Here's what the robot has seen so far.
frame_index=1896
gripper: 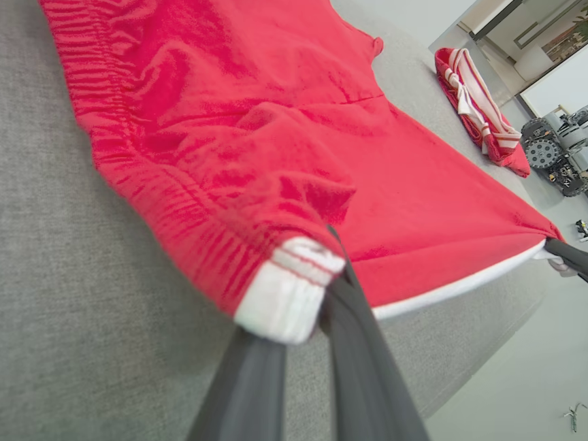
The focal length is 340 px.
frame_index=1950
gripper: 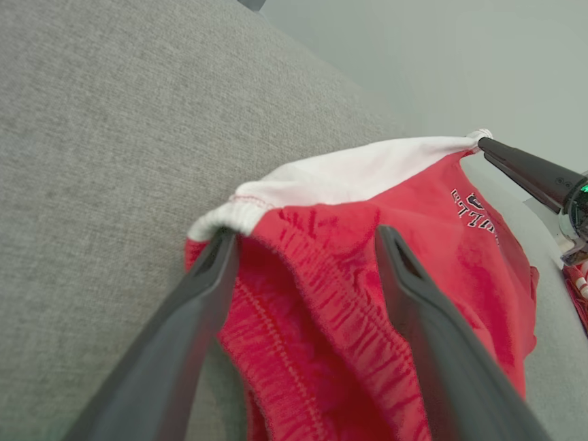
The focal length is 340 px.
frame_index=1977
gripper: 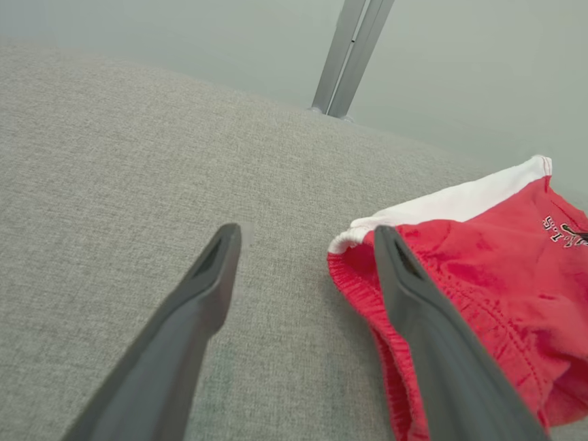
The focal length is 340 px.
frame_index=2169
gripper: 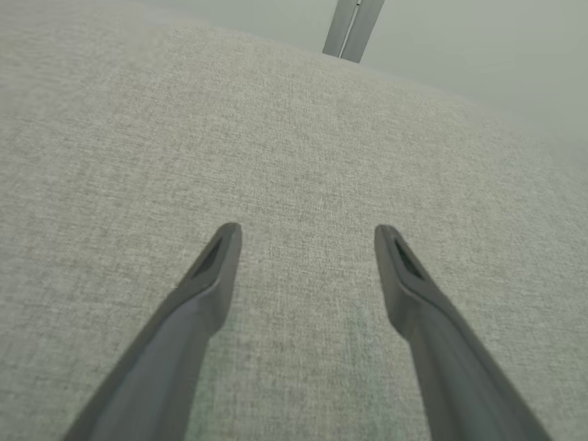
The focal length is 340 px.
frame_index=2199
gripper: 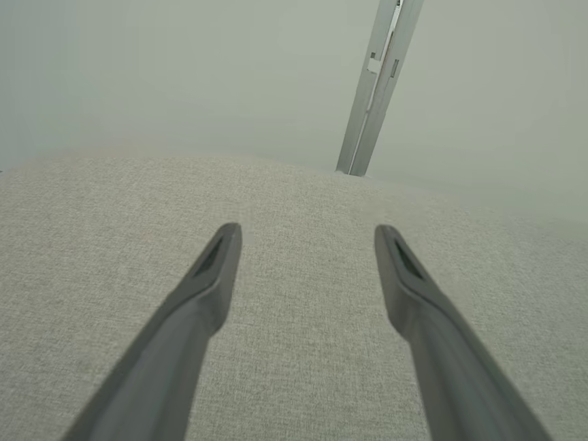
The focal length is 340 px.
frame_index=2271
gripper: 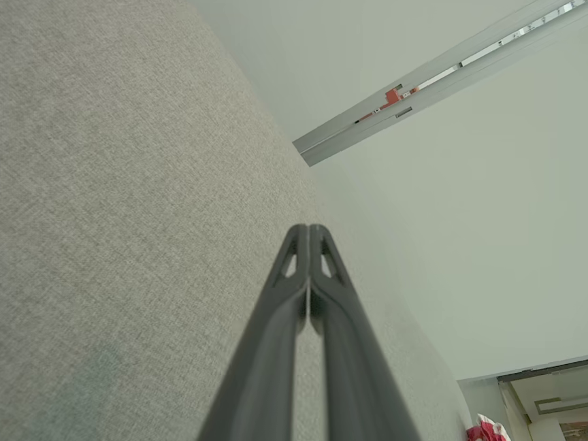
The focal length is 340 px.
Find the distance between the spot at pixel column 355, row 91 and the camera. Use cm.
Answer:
Around 65.8 cm
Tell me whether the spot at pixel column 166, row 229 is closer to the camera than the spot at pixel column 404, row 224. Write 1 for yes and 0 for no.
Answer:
1
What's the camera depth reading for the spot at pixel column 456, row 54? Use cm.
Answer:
Around 58.8 cm
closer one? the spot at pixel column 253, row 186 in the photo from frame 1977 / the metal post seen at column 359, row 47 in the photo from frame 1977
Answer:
The spot at pixel column 253, row 186 in the photo from frame 1977
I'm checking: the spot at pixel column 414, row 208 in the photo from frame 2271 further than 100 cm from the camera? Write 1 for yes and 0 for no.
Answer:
0
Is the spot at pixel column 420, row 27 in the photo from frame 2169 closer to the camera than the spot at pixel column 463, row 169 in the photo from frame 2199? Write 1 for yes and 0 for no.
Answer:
1
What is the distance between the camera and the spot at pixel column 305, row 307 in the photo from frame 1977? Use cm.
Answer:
Around 16.9 cm
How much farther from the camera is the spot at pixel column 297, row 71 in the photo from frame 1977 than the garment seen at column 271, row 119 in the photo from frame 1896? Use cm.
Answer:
46.3 cm
